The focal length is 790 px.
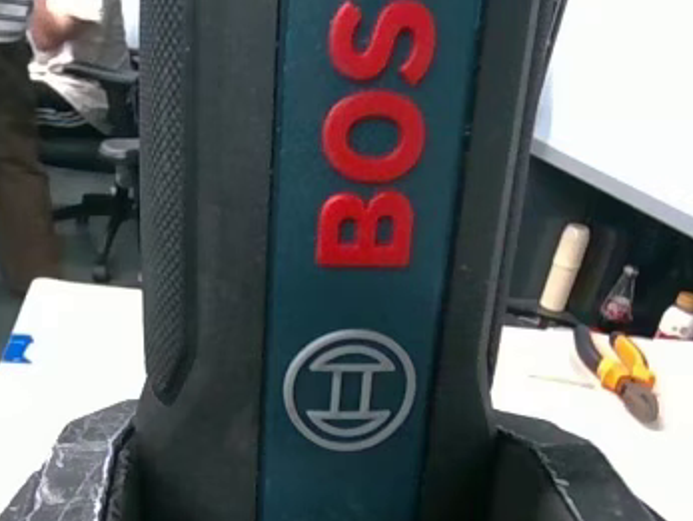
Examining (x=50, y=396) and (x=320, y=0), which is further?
(x=50, y=396)

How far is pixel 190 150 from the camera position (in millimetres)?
66

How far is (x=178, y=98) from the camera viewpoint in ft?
0.216

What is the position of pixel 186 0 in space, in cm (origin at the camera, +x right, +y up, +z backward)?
(-1.3, 2.1, -6.4)

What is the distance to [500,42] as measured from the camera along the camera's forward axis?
2.62 inches

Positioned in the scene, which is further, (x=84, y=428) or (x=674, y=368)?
(x=674, y=368)

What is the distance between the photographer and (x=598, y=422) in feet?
1.989

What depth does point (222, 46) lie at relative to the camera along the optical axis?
0.209 ft

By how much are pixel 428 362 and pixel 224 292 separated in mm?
19

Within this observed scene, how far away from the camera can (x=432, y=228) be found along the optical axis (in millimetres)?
68

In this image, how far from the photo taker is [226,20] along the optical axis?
6.3 cm

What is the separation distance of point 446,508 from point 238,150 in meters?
0.041

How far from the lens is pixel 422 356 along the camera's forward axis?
71 millimetres

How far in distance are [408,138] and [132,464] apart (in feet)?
0.131

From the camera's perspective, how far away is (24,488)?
0.225 feet

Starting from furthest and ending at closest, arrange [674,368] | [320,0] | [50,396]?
[674,368] > [50,396] > [320,0]

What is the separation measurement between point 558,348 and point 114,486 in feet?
2.241

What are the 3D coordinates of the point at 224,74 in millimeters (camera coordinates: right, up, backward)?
(-10, 15, -64)

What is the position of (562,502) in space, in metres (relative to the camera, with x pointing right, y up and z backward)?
(0.019, -0.021, -0.070)

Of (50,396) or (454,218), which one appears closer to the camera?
(454,218)

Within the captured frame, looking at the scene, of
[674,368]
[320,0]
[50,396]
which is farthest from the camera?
[674,368]

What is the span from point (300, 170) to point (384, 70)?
0.010 meters
